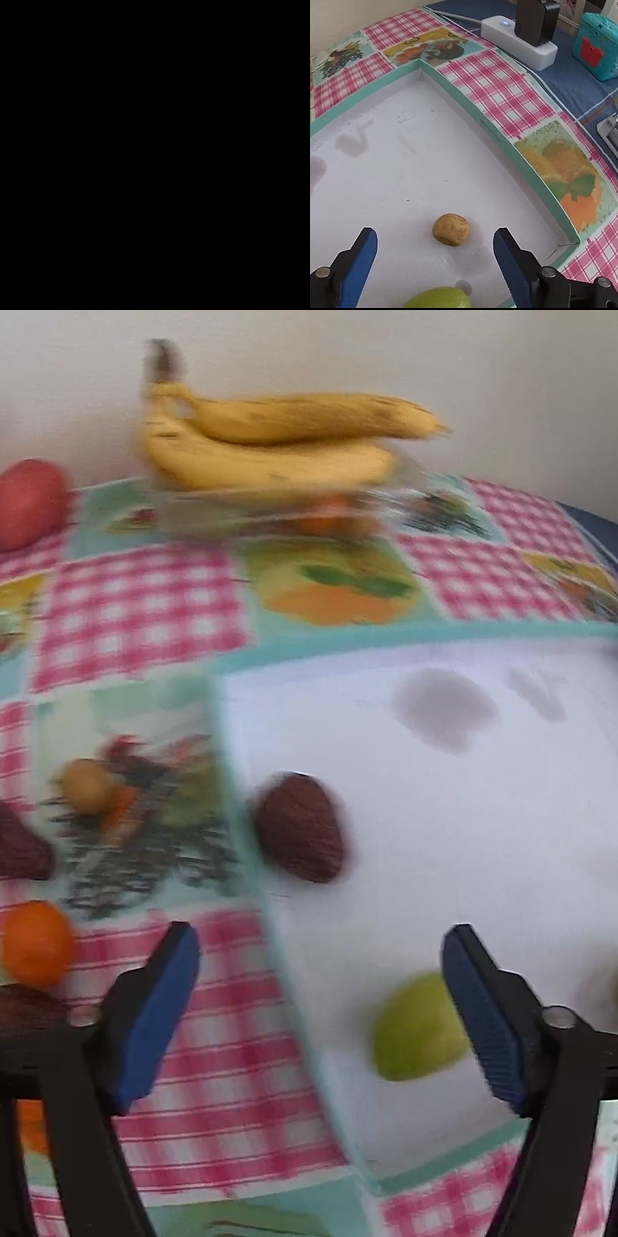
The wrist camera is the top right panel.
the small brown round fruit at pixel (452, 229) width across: 2.7 cm
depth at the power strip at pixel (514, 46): 22.1 cm
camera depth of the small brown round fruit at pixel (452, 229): 13.8 cm
